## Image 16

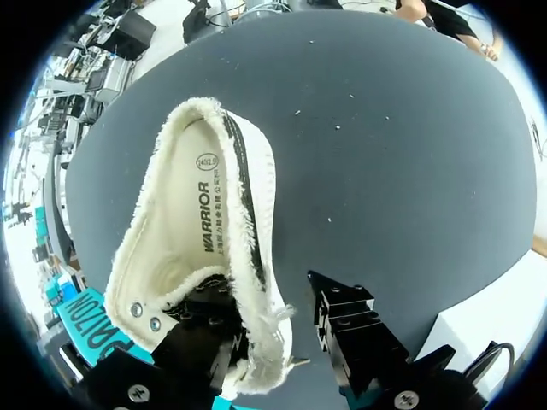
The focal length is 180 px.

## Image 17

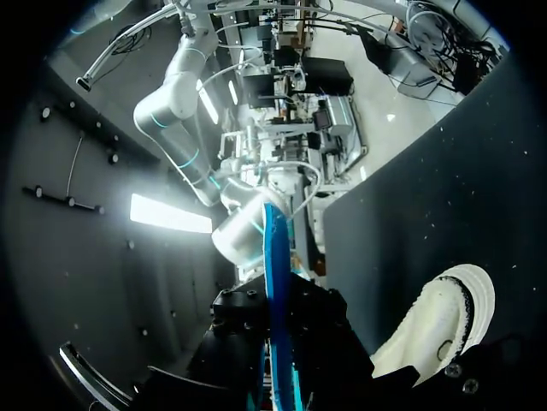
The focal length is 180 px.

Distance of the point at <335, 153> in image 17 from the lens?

84.7 inches.

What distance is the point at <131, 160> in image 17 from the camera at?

74.7 inches.

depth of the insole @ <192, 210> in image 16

4.0 inches.

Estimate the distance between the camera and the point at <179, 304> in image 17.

120.4 inches.

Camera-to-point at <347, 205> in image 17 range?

16.5 inches.

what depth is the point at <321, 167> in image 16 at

4.8 inches.

